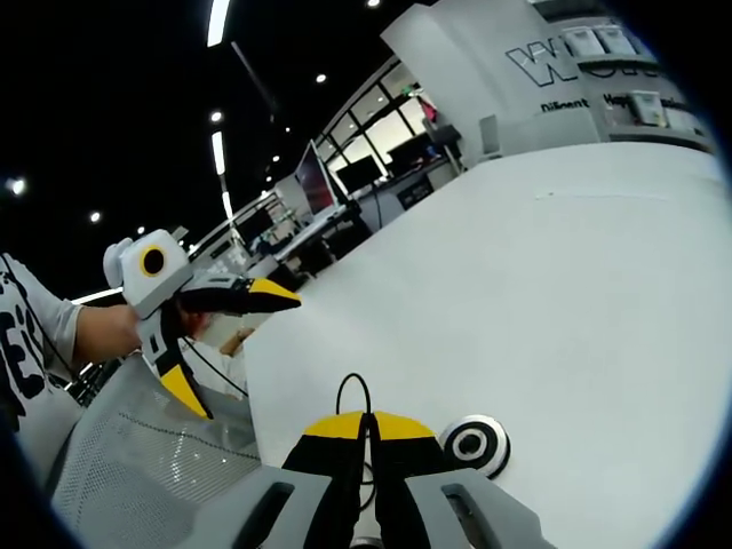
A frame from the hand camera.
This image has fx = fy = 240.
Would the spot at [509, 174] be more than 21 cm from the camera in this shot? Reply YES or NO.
YES.
